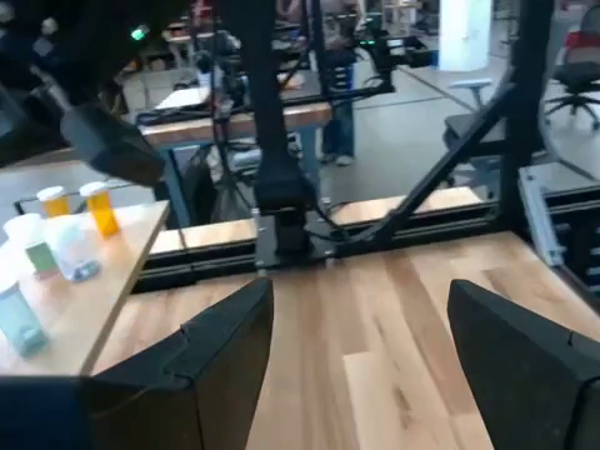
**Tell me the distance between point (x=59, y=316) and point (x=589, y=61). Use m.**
Approximately 4.206 m.

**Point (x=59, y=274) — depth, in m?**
Approximately 0.446 m.

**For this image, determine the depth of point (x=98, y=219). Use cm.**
Approximately 50.8 cm.

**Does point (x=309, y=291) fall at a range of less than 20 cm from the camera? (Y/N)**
N.

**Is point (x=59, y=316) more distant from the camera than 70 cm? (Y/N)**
N.

